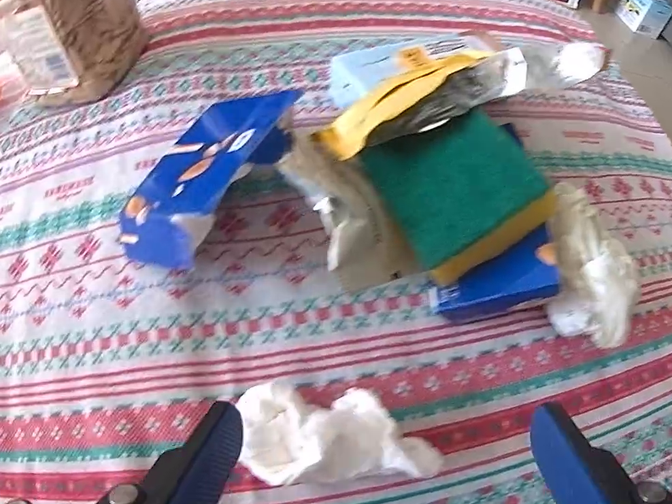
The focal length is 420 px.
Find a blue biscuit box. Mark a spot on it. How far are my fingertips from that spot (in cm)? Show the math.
Where the fingertips would meet: pixel (384, 406), depth ≈ 13.1 cm
Blue biscuit box: pixel (518, 279), depth ≈ 17.0 cm
Forward = object depth - fingertip depth = 17.0 - 13.1 = 3.9 cm
Right of the fingertips ≈ 5.6 cm
Down from the fingertips ≈ -4.2 cm
Distance = sqrt(forward^2 + right^2 + down^2) = sqrt(3.9^2 + 5.6^2 + (-4.2)^2) = 8.0 cm
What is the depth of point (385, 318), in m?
0.199
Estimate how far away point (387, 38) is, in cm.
28.3
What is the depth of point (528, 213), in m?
0.155
